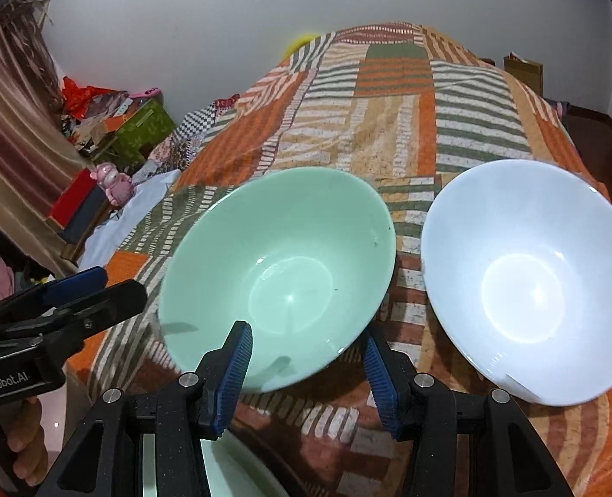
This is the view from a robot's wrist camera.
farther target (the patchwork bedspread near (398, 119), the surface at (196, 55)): surface at (196, 55)
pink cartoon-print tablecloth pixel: pink cartoon-print tablecloth not visible
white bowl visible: YES
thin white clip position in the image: can't see any thin white clip
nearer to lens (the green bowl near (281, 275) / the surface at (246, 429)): surface at (246, 429)
